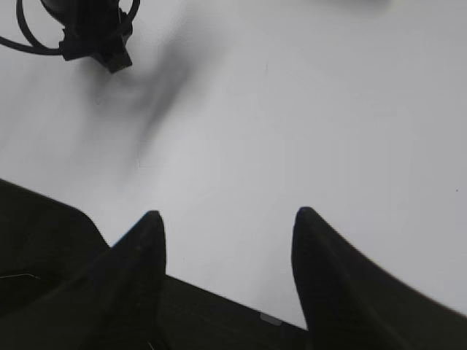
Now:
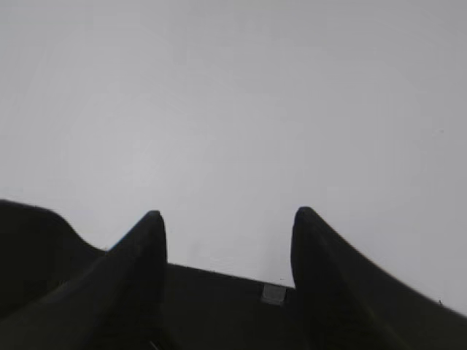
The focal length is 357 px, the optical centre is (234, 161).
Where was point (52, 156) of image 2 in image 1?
[90, 158]
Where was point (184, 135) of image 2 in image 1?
[219, 158]
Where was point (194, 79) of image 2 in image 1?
[236, 104]
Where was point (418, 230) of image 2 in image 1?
[437, 293]
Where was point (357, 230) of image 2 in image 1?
hidden
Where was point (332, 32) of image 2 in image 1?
[379, 77]
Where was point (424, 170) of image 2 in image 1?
[452, 233]
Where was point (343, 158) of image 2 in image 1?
[372, 207]
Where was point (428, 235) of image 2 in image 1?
[447, 301]
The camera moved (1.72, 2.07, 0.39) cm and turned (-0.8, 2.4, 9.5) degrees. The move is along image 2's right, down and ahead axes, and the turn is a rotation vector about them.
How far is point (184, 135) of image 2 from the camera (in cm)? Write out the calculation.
Match in image 1: (219, 158)
Lens distortion: small
With the camera's turn undone = (219, 158) rotated by (0.8, -2.4, -9.5) degrees = (203, 157)
Shift in y = 157 - 135 = 22 px
Pixels from centre = 157 - 161 = -4 px
Depth = (focal length × move down - pixels from centre × move ahead) / shift = (357 × 2.07 - (-4) × 0.39) / 22 = (738.99 - (-1.56)) / 22 = 740.55 / 22 = 33.7 cm
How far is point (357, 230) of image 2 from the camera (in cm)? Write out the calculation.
Match in image 1: hidden, so can't triangulate
Depth by eye ≈ 31.9 cm
